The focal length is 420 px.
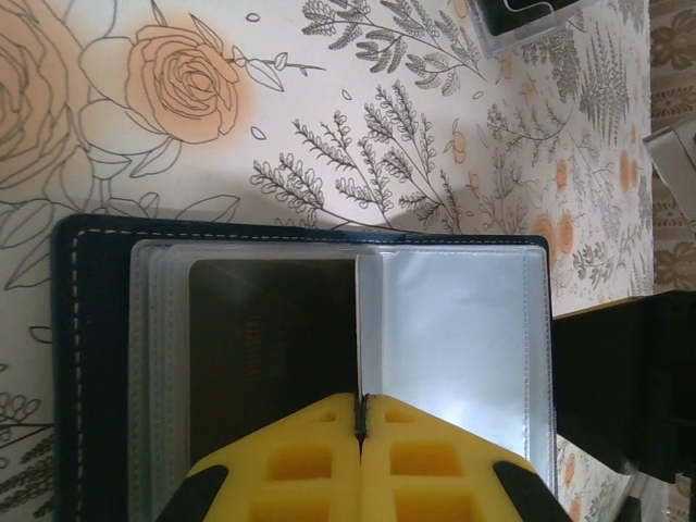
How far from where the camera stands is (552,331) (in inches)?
6.21

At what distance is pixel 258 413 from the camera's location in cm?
9.3

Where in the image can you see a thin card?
(358, 326)

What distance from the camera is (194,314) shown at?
8.6 centimetres

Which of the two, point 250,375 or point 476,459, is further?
point 250,375

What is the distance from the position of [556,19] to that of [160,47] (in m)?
0.17

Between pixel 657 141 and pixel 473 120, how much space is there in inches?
2.85

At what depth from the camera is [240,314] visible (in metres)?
0.09

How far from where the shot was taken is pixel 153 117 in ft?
0.30

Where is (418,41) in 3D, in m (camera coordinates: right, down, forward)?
(0.025, -0.084, 0.162)

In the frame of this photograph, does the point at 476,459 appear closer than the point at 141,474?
Yes

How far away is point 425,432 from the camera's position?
2.84 inches

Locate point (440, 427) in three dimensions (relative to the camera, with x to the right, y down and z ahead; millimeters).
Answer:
(15, 29, 73)

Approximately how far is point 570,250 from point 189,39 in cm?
27.2

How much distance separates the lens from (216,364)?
3.48 inches

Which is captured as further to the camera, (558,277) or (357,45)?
(558,277)

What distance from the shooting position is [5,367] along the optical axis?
74mm

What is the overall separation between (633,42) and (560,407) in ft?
1.43
